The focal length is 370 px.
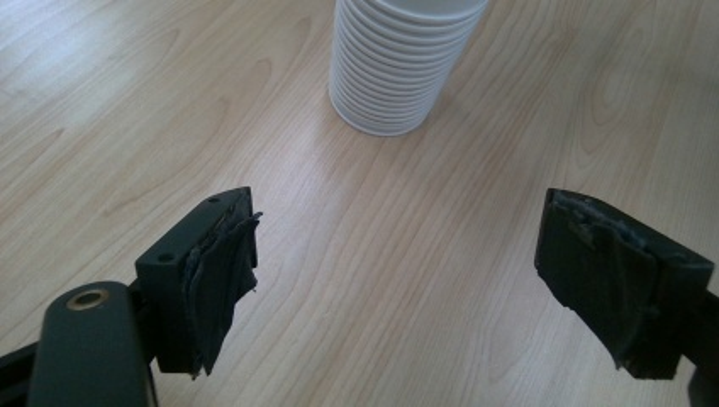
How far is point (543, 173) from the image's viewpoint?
0.250 meters

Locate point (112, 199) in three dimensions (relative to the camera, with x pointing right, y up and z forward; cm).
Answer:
(-13.7, 0.3, 20.4)

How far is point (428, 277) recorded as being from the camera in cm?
21.2

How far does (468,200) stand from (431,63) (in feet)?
0.299

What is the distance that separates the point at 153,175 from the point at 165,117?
1.56 inches

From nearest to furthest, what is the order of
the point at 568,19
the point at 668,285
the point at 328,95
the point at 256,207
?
the point at 668,285 → the point at 256,207 → the point at 328,95 → the point at 568,19

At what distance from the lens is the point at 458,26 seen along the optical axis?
0.167 m

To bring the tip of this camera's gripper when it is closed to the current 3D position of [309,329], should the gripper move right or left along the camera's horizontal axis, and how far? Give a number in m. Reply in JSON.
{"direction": "left", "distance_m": 0.036}

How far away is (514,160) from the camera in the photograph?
25.1cm

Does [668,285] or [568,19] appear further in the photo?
[568,19]

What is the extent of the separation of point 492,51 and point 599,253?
0.264 metres

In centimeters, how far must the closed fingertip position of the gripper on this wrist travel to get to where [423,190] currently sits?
12.5

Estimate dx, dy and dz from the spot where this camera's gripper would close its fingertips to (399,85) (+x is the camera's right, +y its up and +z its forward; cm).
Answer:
(1.2, 6.5, 8.6)

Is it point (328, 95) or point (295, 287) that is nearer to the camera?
point (295, 287)

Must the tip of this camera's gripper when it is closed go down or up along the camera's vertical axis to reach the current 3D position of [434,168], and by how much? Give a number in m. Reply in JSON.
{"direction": "up", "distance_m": 0.025}

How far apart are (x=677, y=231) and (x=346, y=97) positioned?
241 millimetres

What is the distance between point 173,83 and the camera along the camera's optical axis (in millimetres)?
236

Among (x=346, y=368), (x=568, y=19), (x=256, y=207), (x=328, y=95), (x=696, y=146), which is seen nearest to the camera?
(x=346, y=368)

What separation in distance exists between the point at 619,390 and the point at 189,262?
241 millimetres

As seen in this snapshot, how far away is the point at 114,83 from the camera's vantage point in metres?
0.230

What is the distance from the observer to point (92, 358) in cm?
5.3

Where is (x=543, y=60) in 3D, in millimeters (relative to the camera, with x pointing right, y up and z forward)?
(146, 114, 291)

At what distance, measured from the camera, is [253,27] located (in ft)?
0.860

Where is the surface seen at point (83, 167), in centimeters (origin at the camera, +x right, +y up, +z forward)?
(-15.7, 2.1, 20.8)

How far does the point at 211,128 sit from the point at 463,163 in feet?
0.536

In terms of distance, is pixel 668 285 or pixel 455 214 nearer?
pixel 668 285

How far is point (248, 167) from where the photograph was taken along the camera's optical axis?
222 mm
